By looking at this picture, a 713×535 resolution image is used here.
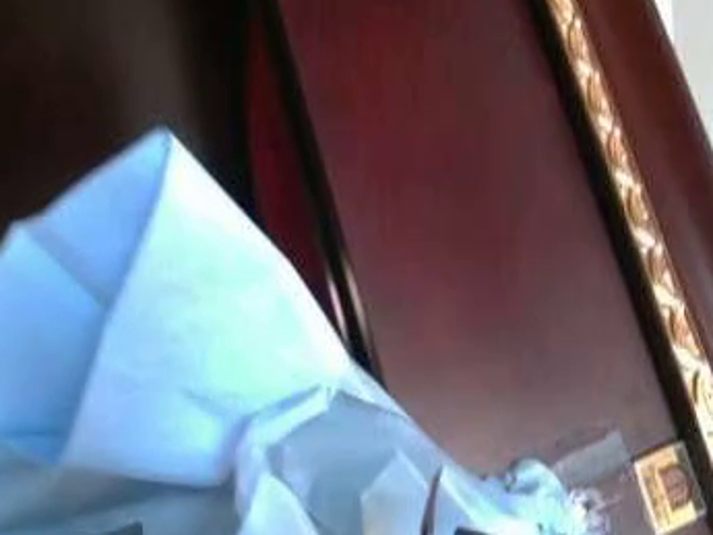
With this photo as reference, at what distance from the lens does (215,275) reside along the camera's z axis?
226 mm

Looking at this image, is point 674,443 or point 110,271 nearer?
point 110,271

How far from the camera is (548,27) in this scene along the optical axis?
356mm

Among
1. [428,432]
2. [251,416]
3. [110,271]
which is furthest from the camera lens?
[428,432]

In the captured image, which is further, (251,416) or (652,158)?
(652,158)

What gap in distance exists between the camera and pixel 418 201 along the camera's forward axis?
0.328 m

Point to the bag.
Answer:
(116,418)

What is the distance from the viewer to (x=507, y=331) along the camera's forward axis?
12.66 inches

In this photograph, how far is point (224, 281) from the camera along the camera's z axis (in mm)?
228

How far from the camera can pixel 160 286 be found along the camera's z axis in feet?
0.728

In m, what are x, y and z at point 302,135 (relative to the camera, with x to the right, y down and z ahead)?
(-0.027, -0.048, 0.331)

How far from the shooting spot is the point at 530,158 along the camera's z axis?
1.129 ft

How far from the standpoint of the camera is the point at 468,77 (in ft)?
1.143

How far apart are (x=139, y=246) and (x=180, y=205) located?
0.019 meters

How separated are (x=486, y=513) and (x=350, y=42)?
7.06 inches

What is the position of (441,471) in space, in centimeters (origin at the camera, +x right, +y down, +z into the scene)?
(3.5, 6.4, 28.6)

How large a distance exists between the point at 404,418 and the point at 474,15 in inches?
6.36

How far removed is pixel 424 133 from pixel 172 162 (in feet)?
0.537
